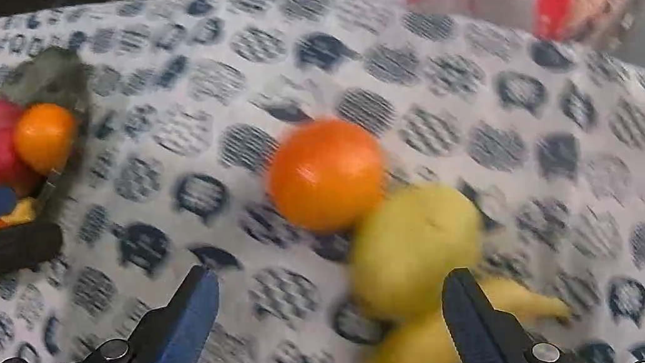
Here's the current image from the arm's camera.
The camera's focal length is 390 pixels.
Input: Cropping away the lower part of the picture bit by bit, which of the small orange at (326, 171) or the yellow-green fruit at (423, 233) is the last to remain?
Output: the small orange
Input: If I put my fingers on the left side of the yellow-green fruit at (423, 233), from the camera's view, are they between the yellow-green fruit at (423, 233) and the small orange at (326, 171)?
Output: yes
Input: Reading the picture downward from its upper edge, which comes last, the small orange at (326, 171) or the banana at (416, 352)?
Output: the banana
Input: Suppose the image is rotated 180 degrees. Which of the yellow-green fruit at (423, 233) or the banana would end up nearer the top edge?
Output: the banana
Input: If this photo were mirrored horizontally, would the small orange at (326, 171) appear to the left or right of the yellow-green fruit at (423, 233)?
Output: right
